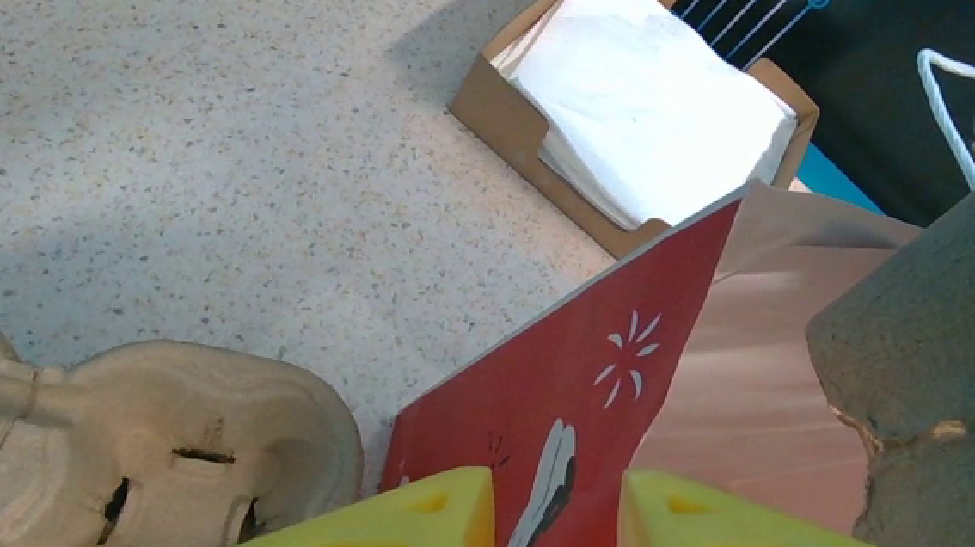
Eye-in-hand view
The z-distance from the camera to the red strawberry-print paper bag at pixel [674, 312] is 13.7 centimeters.
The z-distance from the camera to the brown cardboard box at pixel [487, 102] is 41.2 centimeters.
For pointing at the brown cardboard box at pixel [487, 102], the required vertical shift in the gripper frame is down.
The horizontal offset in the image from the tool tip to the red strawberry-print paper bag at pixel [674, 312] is 2.4 centimeters right.
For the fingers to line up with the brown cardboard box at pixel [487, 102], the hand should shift 4.4 centimeters left.
